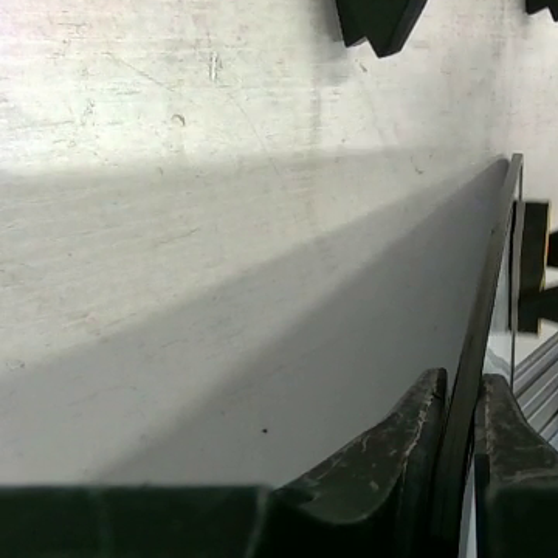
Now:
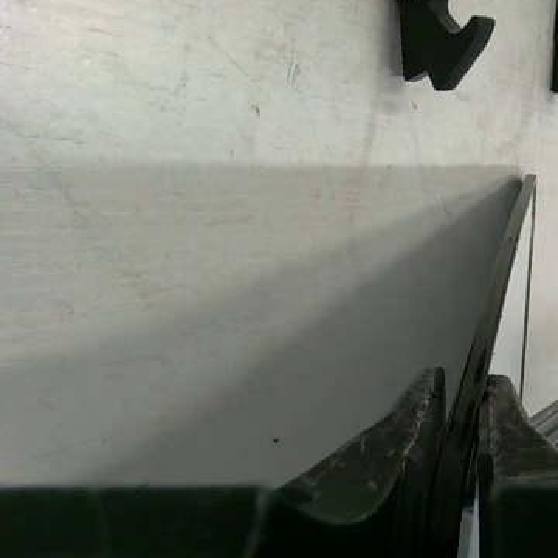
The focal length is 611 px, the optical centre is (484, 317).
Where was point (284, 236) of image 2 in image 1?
[237, 239]
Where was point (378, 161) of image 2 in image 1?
[331, 138]
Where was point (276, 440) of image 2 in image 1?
[265, 431]
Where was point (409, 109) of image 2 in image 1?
[358, 73]
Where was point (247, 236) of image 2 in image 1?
[196, 249]
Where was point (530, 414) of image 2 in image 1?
[536, 346]
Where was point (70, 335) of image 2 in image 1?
[27, 387]
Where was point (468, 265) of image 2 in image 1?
[449, 219]
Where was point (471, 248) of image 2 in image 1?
[451, 201]
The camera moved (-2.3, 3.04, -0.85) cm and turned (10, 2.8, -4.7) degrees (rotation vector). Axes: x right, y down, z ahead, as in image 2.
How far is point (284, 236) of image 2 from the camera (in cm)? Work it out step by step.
Same point in image 1: (237, 239)
Lens distortion: small
With the camera's turn undone = (237, 239) rotated by (-10, -2.8, 4.7) degrees = (207, 324)
Parallax in y = 324 - 236 = 88 px
Pixels from centre = 324 - 317 = 7 px
Depth = (focal length * move down - pixels from centre * move ahead) / parallax = (611 * 3.04 - 7 * (-0.85)) / 88 = (1857.44 - (-5.95)) / 88 = 1863.39 / 88 = 21.2 cm
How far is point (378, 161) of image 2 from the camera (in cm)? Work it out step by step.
Same point in image 1: (331, 138)
Lens distortion: small
With the camera's turn undone = (331, 138) rotated by (-10, -2.8, 4.7) degrees = (316, 235)
Parallax in y = 235 - 161 = 74 px
Pixels from centre = 235 - 317 = -82 px
Depth = (focal length * move down - pixels from centre * move ahead) / parallax = (611 * 3.04 - (-82) * (-0.85)) / 74 = (1857.44 - 69.7) / 74 = 1787.74 / 74 = 24.2 cm
